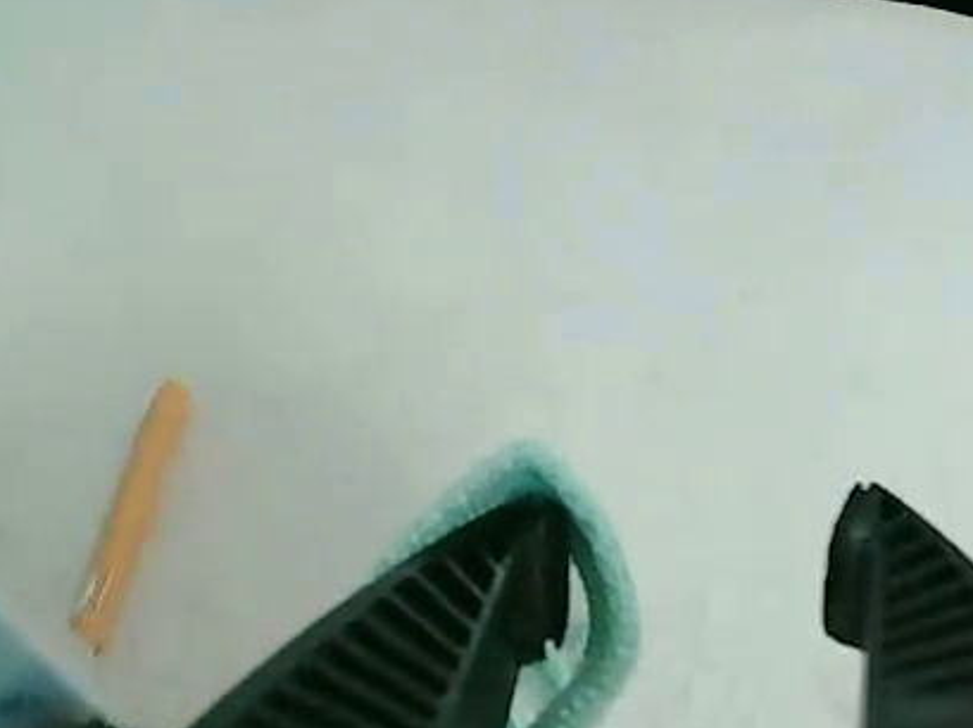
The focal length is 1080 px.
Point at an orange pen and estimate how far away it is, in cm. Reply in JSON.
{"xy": [129, 507], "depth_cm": 32.6}
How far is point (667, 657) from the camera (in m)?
0.31
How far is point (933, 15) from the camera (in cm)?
39.8
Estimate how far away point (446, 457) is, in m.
0.34
